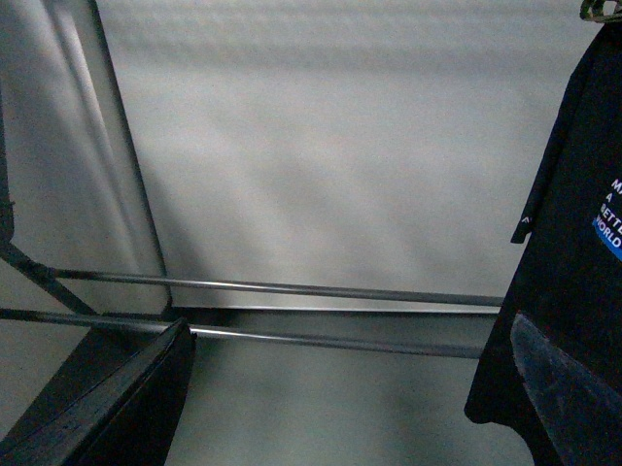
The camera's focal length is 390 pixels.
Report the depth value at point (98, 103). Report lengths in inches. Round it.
41 inches

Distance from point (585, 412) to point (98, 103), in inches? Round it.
48 inches

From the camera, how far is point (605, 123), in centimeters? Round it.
46 centimeters

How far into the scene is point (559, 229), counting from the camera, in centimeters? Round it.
53 centimeters

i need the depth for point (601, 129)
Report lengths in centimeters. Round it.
47 centimeters

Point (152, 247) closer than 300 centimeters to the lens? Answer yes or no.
yes

